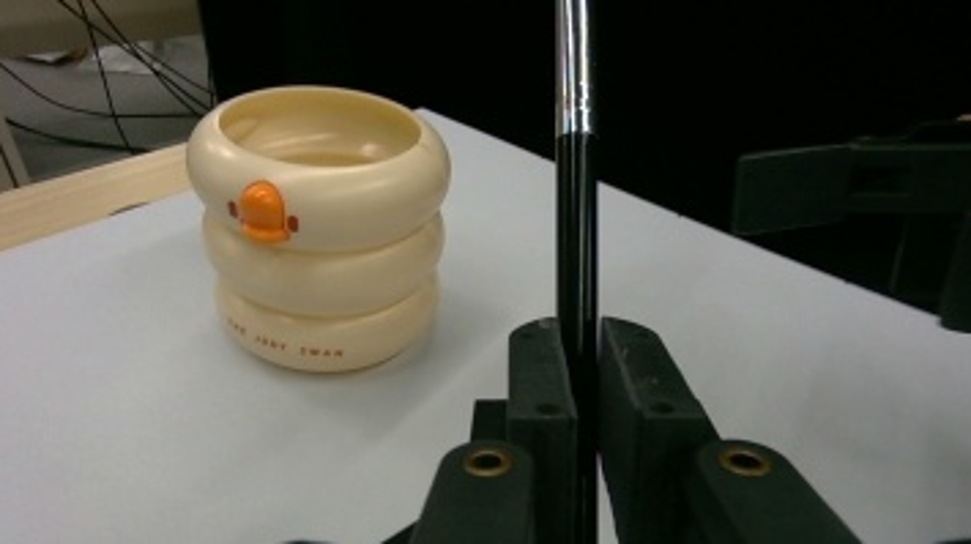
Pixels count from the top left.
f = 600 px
Input: How wide is the cup, for grasping purposes?
A. 0.20 metres
B. 0.10 metres
Output: B. 0.10 metres
Input: Distance from the brush @ (575, 206) to the cup @ (321, 225)?
A. 0.15 metres
B. 0.07 metres
Output: A. 0.15 metres
Input: Between the brush and the cup, what's closest to the camera?
A. the brush
B. the cup
Output: A. the brush
